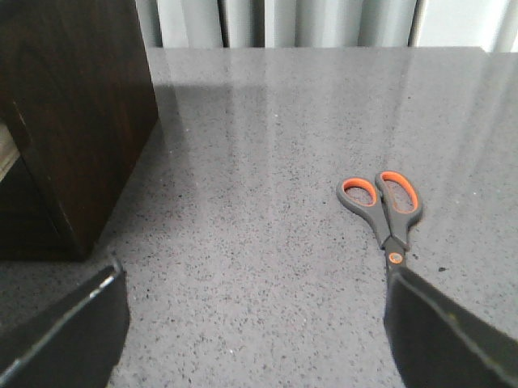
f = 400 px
fingertips to the scissors at pixel x=384, y=210 ... 28.4 cm.
